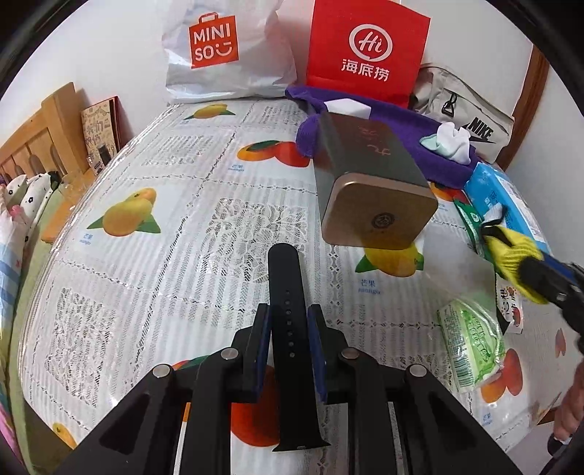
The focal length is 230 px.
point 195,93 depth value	12.5 in.
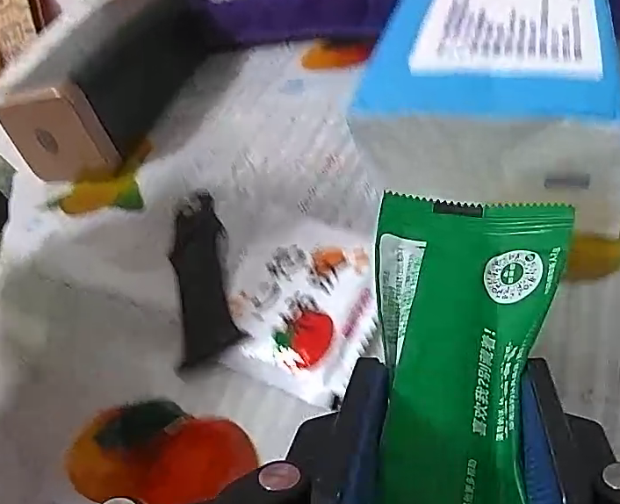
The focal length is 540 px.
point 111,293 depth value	9.2 in.
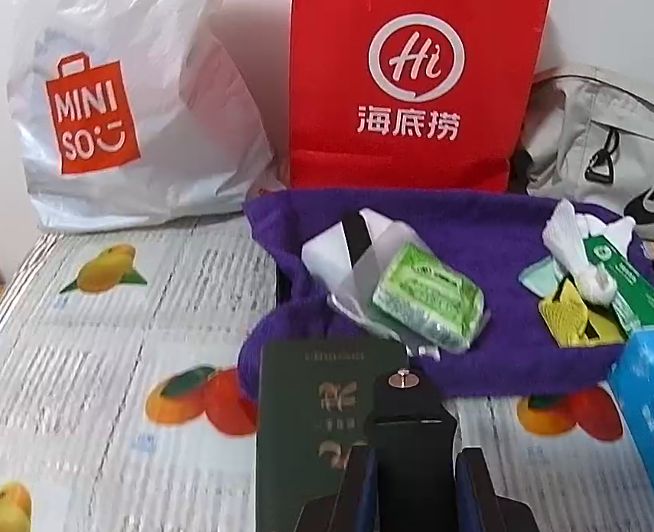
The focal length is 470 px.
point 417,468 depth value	4.5 in.
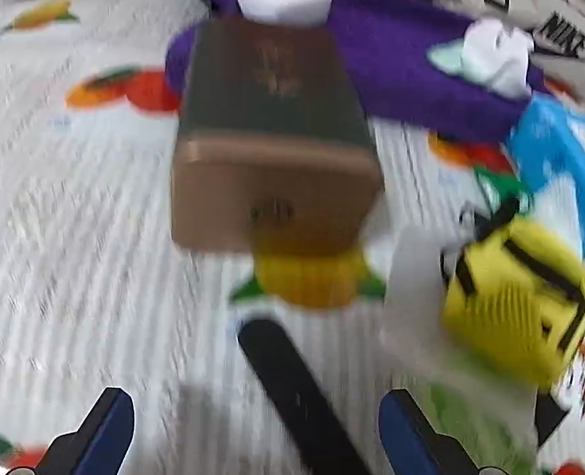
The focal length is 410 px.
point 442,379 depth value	5.5 in.
